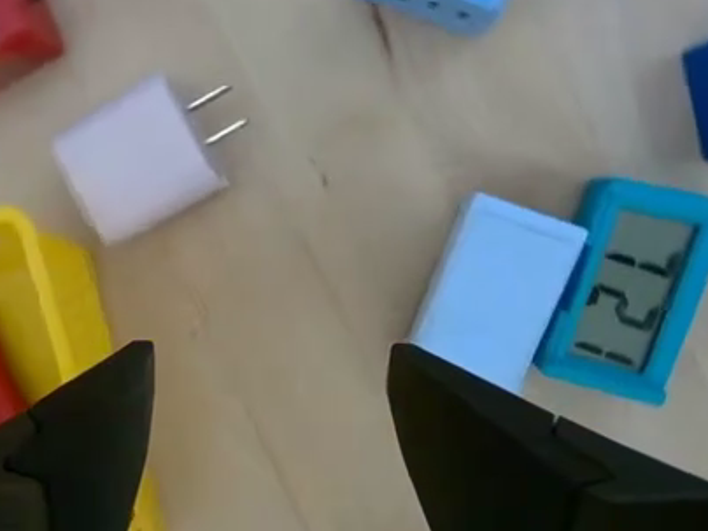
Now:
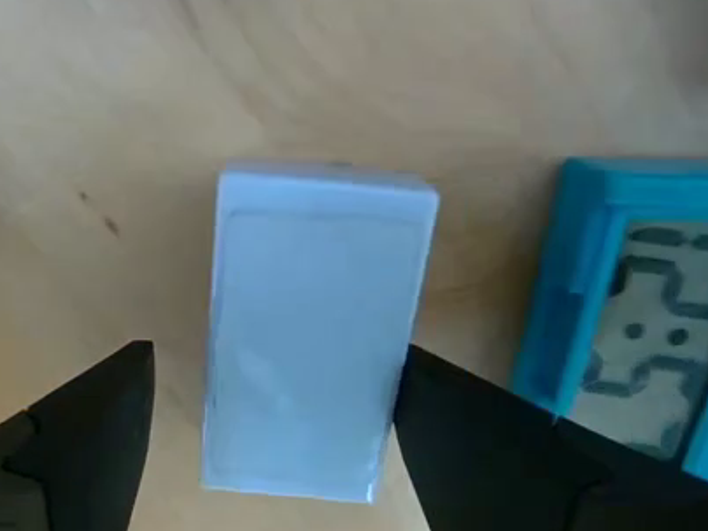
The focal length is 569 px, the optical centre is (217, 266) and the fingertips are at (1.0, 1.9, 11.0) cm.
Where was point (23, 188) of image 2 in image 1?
[278, 152]
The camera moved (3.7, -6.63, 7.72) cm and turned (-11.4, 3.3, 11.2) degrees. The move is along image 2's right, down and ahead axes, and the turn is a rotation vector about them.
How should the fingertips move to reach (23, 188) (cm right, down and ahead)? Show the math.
In image 1: (278, 152)
Lens distortion: small
Without the rotation = (278, 152) rotated by (11.4, -3.3, -11.2) degrees = (212, 22)
Parallax in x = 212 - 23 = 189 px
Pixels from centre = 212 - 217 = -5 px
Depth = (focal length * move right - pixels from centre * move ahead) / parallax = (569 * 3.7 - (-5) * 7.72) / 189 = (2105.3 - (-38.6)) / 189 = 2143.9 / 189 = 11.3 cm
Right of the camera = (x - centre x) * depth / focal length = (23 - 217) * 11.3 / 569 = -3.9 cm
Down from the camera = (y - centre y) * depth / focal length = (188 - 266) * 11.3 / 569 = -1.5 cm
From the fingertips = (right, down, depth) - fingertips = (-3.9, -1.5, 11.3) - (1.0, 1.9, 11.0) = (-4.9, -3.4, 0.3) cm
Between the fingers? no
